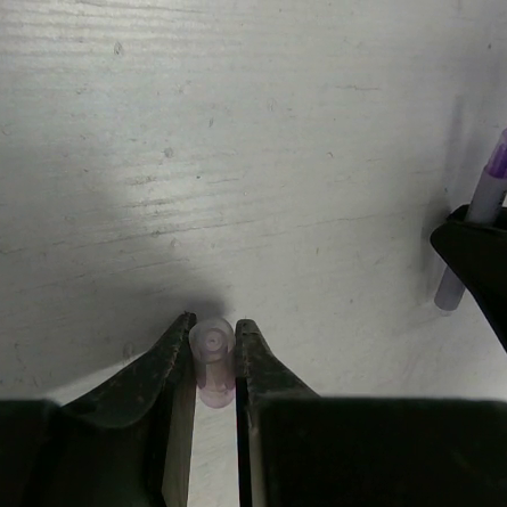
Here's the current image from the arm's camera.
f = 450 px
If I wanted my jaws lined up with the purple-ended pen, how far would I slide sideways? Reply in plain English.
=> The off-center distance of the purple-ended pen from the gripper centerline is 4.1 in to the right.
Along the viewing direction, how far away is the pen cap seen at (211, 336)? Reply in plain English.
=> The depth of the pen cap seen at (211, 336) is 4.9 in.
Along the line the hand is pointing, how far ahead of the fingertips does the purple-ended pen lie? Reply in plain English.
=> Looking down the gripper's axis, the fingertips are behind the purple-ended pen by 2.1 in.
